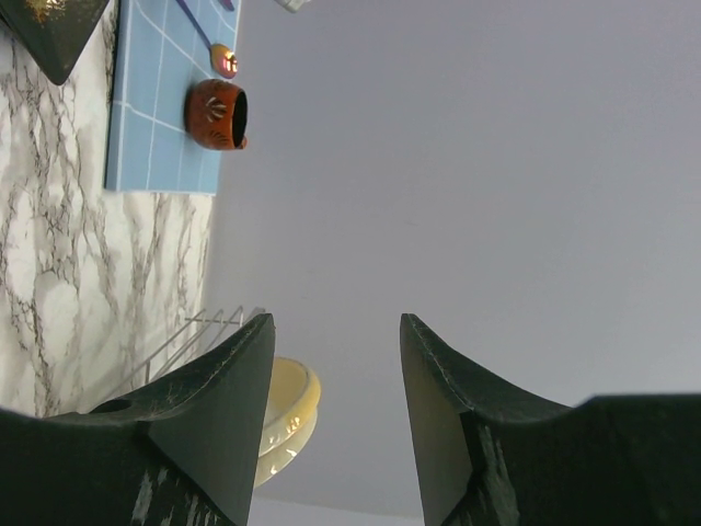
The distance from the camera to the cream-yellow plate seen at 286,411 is 356 mm.
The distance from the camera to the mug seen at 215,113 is 489 mm.
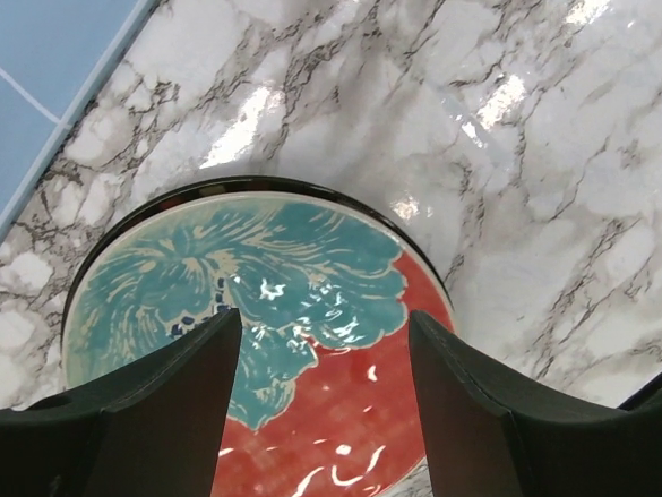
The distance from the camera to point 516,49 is 224 mm.
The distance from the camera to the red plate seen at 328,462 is 277 mm.
